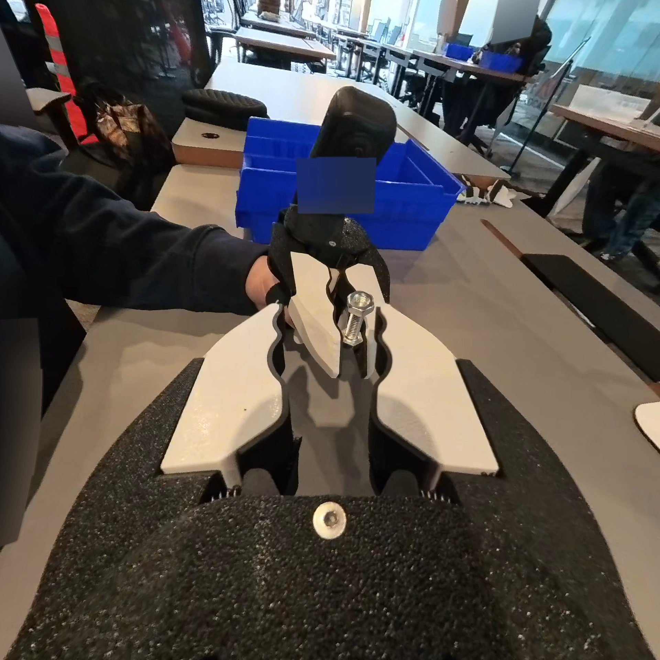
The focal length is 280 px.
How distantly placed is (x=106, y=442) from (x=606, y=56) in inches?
226.69

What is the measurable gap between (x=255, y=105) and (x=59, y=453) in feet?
2.41

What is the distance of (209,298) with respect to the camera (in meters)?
0.28

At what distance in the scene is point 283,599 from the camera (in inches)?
1.57

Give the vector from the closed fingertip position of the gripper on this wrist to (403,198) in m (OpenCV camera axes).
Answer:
(0.095, -0.159, 0.214)

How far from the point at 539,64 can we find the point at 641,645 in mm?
3969

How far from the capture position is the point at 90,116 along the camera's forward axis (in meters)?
0.97

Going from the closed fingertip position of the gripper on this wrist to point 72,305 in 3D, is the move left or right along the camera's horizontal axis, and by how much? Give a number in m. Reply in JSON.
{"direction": "left", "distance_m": 0.263}

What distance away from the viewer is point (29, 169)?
233 millimetres

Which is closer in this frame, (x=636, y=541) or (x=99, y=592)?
(x=99, y=592)

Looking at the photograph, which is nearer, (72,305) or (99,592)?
(99,592)

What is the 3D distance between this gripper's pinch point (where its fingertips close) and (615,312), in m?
0.49

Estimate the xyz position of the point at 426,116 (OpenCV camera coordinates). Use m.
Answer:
(1.211, -2.693, 3.490)

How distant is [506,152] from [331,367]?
16.475 ft

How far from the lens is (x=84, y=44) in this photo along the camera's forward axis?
0.91m

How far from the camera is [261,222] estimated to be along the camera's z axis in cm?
36.1

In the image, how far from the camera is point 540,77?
12.759 ft

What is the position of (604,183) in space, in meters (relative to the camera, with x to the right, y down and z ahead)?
(1.736, -0.928, 1.753)

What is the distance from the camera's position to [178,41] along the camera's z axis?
98.8cm

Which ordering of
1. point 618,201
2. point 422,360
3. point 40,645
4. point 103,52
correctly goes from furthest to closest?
point 618,201, point 103,52, point 422,360, point 40,645

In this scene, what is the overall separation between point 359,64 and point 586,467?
587.9cm

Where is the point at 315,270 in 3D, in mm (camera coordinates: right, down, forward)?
(-10, -41, 192)

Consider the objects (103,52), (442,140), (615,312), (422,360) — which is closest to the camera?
(422,360)

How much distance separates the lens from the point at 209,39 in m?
2.21

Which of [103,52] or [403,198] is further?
[103,52]

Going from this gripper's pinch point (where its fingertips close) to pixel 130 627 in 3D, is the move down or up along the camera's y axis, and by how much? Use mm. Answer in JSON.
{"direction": "down", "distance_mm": 51}

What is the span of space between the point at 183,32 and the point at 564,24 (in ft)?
17.81
